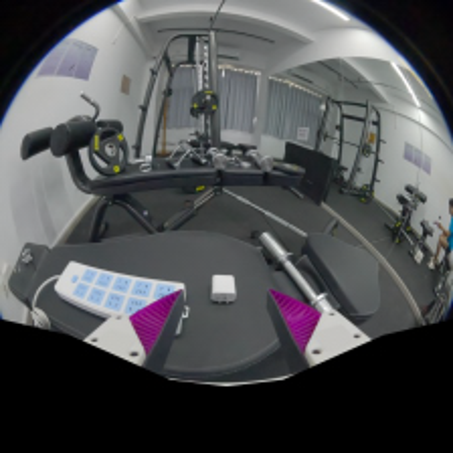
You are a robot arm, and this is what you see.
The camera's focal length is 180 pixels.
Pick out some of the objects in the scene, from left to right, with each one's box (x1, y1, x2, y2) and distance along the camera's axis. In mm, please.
white blue power strip: [55, 261, 186, 318], 249 mm
black weight plate: [89, 127, 129, 176], 631 mm
gray curtain: [168, 67, 257, 133], 3514 mm
white power adapter: [210, 275, 237, 303], 310 mm
silver dumbbell bar: [259, 233, 334, 313], 498 mm
gray curtain: [265, 79, 324, 148], 3907 mm
black flat panel: [285, 142, 336, 204], 2119 mm

